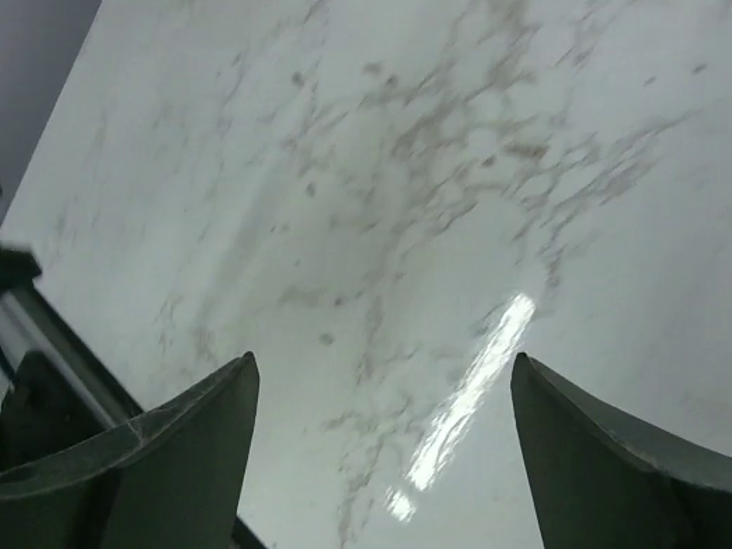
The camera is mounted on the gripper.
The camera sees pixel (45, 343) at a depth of 50.8 centimetres.
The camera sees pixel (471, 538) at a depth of 28.7 centimetres.
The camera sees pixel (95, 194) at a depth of 51.2 centimetres.
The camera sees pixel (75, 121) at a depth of 54.9 centimetres.
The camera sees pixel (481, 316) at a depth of 30.6 centimetres.
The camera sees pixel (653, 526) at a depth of 6.8 centimetres.
